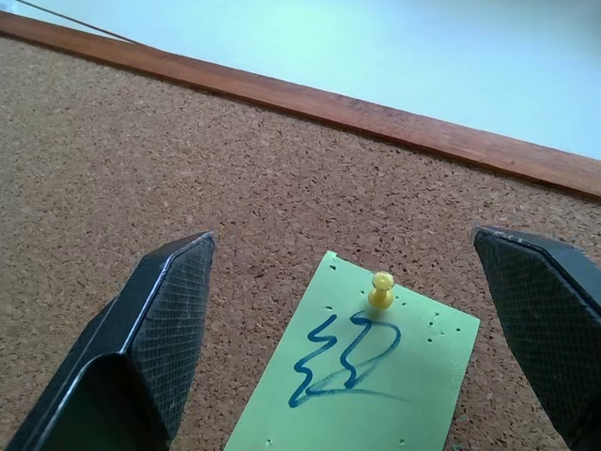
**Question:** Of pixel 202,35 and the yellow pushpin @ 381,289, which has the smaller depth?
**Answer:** The yellow pushpin @ 381,289.

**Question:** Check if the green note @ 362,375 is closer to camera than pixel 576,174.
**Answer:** Yes.

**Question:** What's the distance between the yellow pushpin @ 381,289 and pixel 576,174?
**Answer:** 9.3 cm.

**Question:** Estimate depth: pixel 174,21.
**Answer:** 21.8 cm.

